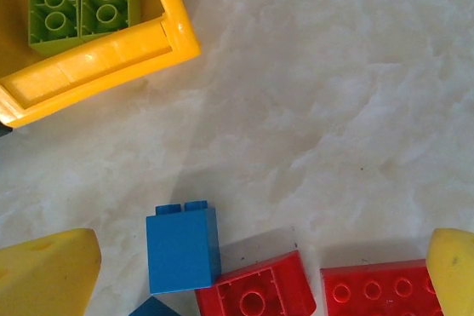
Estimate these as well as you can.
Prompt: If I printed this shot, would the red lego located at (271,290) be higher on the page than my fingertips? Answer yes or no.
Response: No.

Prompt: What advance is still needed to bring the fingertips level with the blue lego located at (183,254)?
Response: The blue lego located at (183,254) is 5.5 cm ahead.

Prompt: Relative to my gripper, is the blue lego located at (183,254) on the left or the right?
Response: Left.

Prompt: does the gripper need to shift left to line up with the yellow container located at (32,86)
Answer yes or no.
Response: yes

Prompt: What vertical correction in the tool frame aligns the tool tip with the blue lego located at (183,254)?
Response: The TCP, moving up or down in the tool frame to center on the blue lego located at (183,254), needs to go 6.4 cm down.

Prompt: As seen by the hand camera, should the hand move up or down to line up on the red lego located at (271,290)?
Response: Nudge it down.

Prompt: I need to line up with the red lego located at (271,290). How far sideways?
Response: Roughly 0.4 cm to the right for the red lego located at (271,290).

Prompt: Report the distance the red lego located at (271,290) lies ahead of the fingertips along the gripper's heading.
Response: The red lego located at (271,290) is 5.0 cm ahead.

